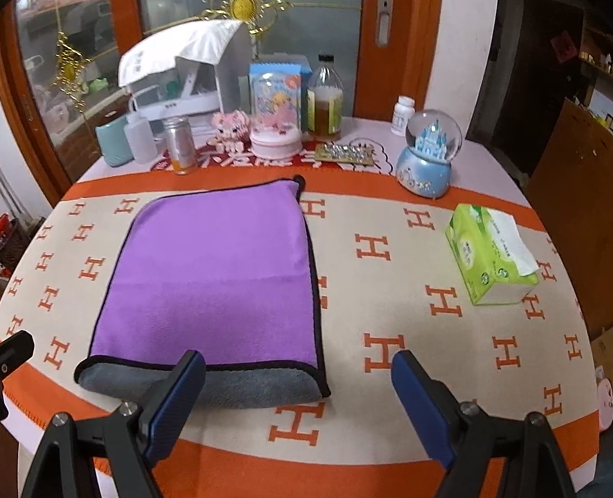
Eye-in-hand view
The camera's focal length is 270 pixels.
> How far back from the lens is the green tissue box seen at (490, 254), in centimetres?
28.1cm, roughly.
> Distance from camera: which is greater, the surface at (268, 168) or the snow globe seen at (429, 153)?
Looks like the surface at (268, 168).
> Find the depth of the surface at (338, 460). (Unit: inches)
Somewhere near 7.5in.
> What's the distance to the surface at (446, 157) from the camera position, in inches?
15.4in, roughly.
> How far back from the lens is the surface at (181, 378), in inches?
Roughly 3.6in from the viewpoint.
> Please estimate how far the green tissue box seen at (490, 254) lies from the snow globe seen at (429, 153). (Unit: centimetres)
They're about 20.9cm apart.
